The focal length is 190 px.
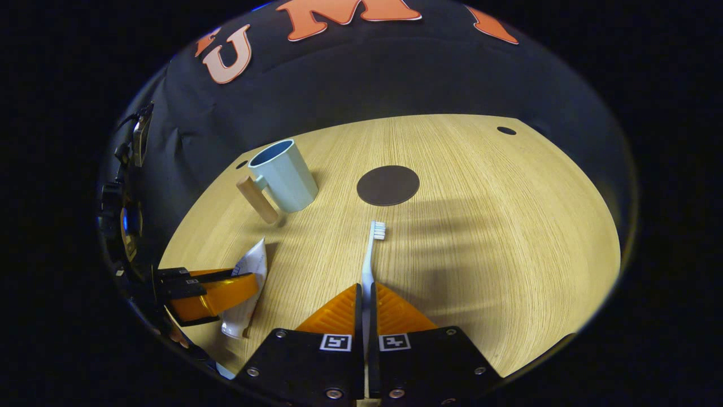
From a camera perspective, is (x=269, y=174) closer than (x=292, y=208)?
Yes

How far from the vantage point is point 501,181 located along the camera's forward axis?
206mm

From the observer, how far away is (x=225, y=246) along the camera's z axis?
0.782ft

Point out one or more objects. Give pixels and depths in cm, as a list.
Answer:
- toothbrush (370, 254): 17.4 cm

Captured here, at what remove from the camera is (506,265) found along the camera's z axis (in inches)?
5.07

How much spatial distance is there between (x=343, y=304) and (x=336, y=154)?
1.061ft

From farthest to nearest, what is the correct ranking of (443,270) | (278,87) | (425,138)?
(278,87) → (425,138) → (443,270)

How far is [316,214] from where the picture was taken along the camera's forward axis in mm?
240

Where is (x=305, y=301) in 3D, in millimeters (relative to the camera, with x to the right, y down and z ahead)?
(-58, 104, 153)

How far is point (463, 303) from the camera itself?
0.392 ft

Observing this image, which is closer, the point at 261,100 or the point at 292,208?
the point at 292,208

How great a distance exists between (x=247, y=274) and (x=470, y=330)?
0.222m

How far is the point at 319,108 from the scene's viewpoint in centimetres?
47.9

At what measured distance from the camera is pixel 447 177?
235 millimetres

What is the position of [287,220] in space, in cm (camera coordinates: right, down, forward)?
(-11.1, 1.8, 24.5)

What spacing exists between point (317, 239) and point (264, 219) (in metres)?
0.076

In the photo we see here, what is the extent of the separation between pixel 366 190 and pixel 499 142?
308 millimetres

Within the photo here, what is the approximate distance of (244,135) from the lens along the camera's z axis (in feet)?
1.764
